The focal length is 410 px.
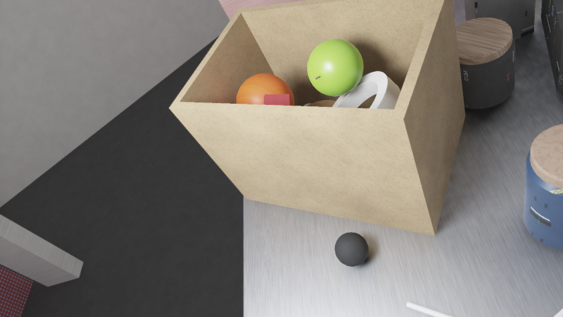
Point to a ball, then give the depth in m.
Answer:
(351, 249), 0.503 m

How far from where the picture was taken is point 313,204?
0.586 meters

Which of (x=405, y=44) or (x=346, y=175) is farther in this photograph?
(x=405, y=44)

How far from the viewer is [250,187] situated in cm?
63.0

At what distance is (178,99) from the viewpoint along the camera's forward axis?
1.723 feet

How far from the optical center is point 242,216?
74.65 inches

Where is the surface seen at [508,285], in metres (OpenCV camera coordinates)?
(0.248, 0.138, 0.448)

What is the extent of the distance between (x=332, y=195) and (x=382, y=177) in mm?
100

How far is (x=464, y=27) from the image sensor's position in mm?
572

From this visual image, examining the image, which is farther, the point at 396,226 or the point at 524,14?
the point at 524,14

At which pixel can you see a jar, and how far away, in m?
[486, 61], 0.534 m

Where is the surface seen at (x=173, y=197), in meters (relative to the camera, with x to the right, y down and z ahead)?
(-0.572, 0.204, 2.167)

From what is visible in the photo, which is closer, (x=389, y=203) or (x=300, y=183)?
(x=389, y=203)

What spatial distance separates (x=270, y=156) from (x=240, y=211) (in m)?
1.435

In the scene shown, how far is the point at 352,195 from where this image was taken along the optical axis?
515 mm

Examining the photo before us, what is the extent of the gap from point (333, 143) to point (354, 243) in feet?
0.470

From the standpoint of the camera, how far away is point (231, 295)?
166.6 centimetres

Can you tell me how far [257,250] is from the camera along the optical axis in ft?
1.990

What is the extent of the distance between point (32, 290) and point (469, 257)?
7.678 ft
